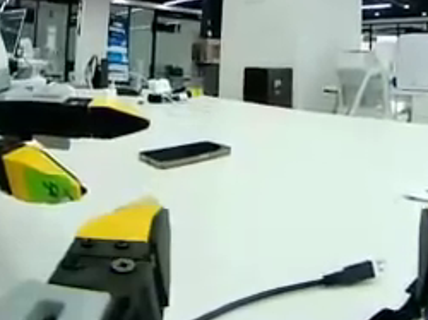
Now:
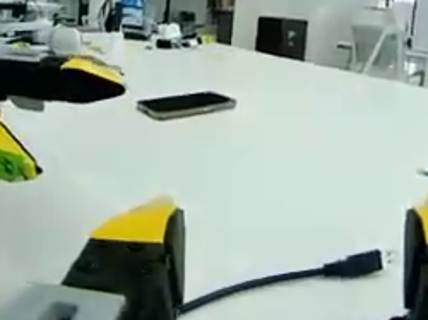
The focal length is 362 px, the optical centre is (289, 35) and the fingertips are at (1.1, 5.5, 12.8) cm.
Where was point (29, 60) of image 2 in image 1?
[54, 101]
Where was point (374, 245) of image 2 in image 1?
[365, 257]
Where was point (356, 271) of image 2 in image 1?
[352, 279]
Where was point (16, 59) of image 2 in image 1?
[40, 100]
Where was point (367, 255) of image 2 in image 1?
[360, 265]
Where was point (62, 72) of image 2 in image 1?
[89, 111]
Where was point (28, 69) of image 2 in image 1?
[54, 109]
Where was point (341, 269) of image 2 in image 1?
[338, 279]
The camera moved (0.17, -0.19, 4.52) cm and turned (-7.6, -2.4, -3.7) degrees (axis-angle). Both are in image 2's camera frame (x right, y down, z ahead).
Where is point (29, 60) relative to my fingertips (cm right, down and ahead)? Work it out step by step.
Match in image 1: (54, 101)
Lens distortion: too large to triangulate
Depth by eye ≈ 20.7 cm
Right of the camera ≈ -18.4 cm
Down from the camera ≈ 1.8 cm
Offset = (right, down, depth) - fingertips = (-18.4, 1.8, 20.7) - (1.1, 5.5, 12.8) = (-19.5, -3.7, 7.9) cm
Is that point where the fingertips would close? no
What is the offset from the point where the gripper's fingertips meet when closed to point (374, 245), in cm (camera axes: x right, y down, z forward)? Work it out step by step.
Match in image 1: (365, 257)
Lens distortion: too large to triangulate
Depth by eye ≈ 25.5 cm
Right of the camera ≈ 6.9 cm
Down from the camera ≈ 17.3 cm
Offset = (right, down, depth) - fingertips = (6.9, 17.3, 25.5) - (1.1, 5.5, 12.8) = (5.8, 11.8, 12.7) cm
Is that point where the fingertips would close? no
